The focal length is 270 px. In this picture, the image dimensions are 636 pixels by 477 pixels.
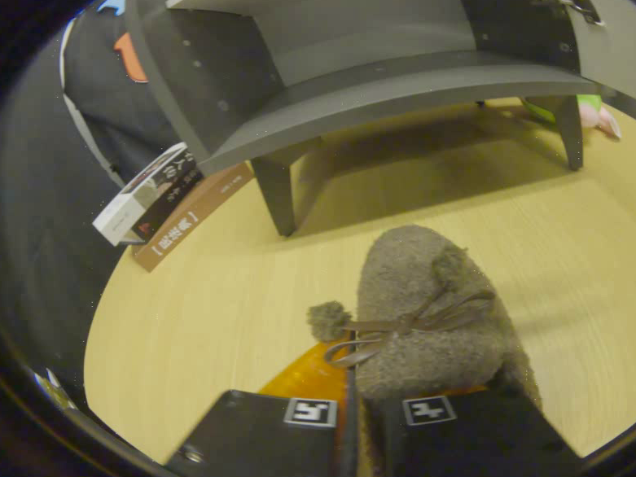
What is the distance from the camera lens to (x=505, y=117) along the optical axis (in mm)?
337

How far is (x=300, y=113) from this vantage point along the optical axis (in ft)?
0.66

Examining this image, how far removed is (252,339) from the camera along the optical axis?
0.20m

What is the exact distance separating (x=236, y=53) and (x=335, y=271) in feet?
1.02

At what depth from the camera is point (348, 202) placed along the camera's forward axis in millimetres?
304

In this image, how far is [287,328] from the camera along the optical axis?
0.654ft

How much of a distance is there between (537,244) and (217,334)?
0.29 m

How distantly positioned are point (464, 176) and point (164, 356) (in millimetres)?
404

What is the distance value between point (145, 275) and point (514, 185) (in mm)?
548

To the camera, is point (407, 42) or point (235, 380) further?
point (407, 42)

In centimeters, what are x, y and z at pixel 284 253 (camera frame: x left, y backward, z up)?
(3.5, -27.8, -1.8)

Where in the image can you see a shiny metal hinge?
(575, 0)

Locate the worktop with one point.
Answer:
(606,256)

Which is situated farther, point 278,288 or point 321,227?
point 321,227

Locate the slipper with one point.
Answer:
(431, 312)

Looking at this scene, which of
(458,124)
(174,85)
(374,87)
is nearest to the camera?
(174,85)

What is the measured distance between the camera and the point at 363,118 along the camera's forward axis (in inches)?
6.75

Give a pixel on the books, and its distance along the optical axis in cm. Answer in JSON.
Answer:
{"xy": [158, 207], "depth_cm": 37.4}

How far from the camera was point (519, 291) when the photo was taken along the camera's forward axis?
0.14 m

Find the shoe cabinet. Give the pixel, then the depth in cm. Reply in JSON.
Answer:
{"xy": [361, 84], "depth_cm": 21.7}

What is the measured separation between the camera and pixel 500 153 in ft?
0.87

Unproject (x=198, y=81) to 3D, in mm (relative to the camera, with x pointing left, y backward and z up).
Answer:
(117, -183, 158)
